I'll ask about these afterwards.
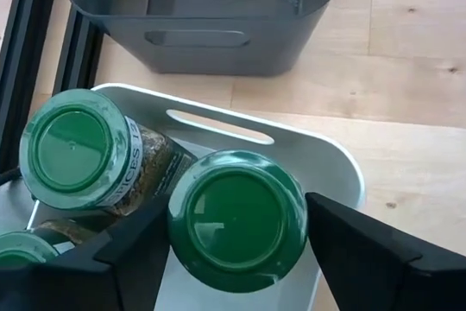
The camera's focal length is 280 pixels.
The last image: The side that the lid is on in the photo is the left.
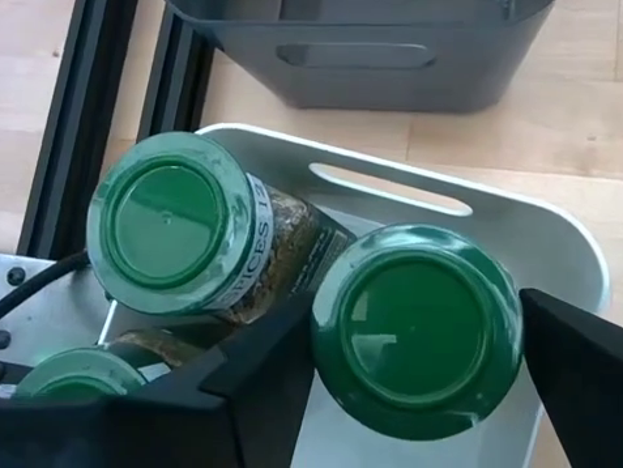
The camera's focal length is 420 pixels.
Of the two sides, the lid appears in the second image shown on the left.
